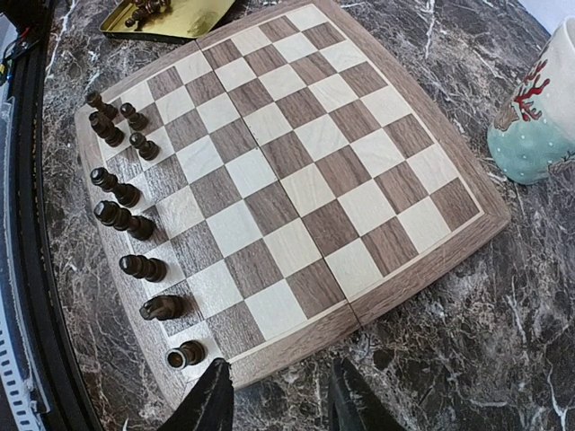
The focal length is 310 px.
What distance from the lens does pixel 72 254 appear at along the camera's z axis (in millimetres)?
236

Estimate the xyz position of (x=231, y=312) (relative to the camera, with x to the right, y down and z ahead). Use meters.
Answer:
(-0.031, 0.062, 0.192)

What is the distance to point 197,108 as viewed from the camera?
235 millimetres

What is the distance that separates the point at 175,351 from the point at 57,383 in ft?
0.555

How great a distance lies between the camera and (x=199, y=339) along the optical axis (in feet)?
0.617

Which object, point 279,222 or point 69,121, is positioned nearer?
point 279,222

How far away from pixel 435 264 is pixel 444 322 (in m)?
0.056

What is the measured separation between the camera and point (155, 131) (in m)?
0.233

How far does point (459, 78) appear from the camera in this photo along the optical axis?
26.0 cm

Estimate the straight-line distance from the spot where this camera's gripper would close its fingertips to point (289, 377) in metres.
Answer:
0.125

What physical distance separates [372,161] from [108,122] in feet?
0.676

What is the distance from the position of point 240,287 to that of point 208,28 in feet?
0.911

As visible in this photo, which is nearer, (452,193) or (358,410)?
(358,410)

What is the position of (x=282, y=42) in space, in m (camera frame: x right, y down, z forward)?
(0.003, -0.156, 0.246)

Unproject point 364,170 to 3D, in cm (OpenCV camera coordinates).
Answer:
(5.9, -3.2, 20.9)

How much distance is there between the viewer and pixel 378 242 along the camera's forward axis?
0.195m

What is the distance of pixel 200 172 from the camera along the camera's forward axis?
0.219 metres

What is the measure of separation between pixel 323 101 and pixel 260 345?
18.2 cm

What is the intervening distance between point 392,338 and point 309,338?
0.068m

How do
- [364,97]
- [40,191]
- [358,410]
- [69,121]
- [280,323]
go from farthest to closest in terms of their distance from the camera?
[69,121] → [40,191] → [364,97] → [280,323] → [358,410]

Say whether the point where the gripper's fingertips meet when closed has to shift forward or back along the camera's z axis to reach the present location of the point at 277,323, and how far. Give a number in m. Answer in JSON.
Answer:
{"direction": "forward", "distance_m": 0.094}

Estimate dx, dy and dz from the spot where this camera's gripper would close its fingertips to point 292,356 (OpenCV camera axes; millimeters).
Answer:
(8, 37, 87)

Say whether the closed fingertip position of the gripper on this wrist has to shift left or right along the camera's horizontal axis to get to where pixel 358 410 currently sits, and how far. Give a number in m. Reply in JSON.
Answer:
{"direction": "right", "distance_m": 0.019}

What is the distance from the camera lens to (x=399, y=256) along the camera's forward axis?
191 millimetres

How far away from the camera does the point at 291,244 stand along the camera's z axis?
0.657 feet

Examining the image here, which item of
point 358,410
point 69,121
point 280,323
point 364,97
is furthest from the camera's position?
point 69,121
